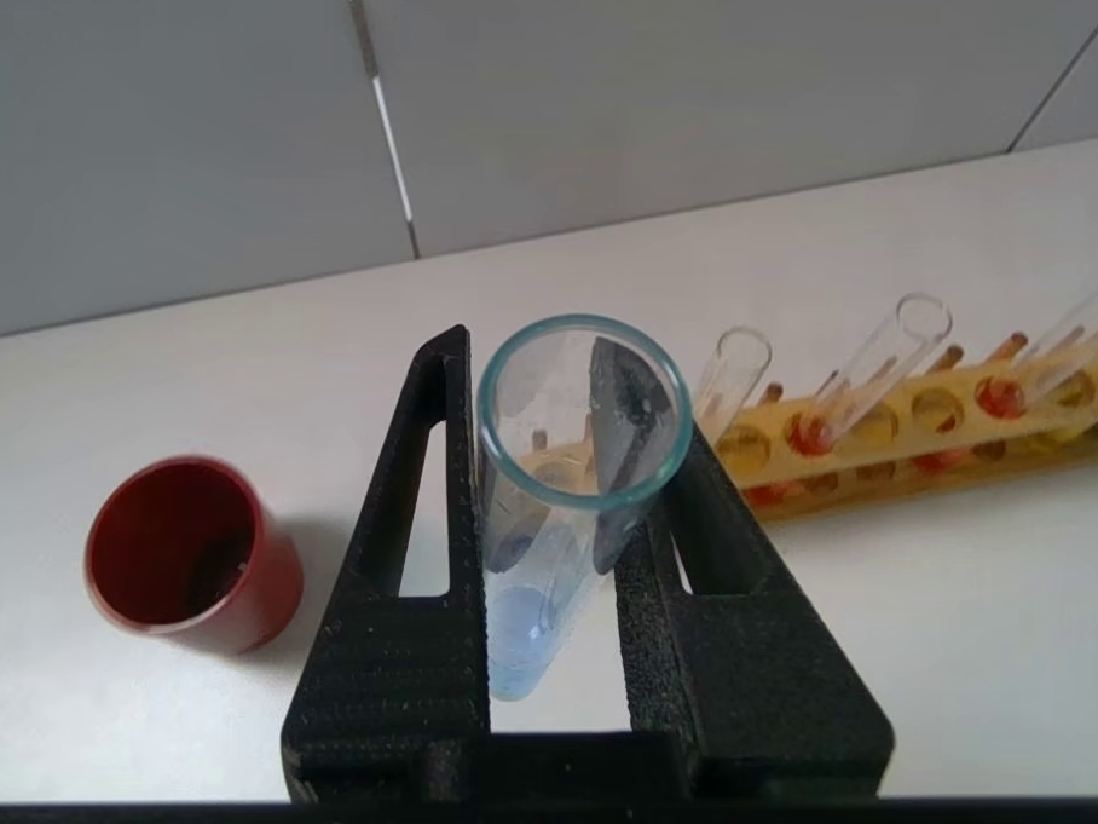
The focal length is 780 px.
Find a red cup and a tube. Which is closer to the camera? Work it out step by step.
Red cup: at (190, 555), depth ≈ 42.6 cm
Tube: at (916, 329), depth ≈ 25.5 cm
Compare the depths: 25.5 < 42.6
Answer: tube
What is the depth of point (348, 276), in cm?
52.7
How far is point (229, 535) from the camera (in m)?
0.43
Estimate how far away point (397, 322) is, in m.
0.51
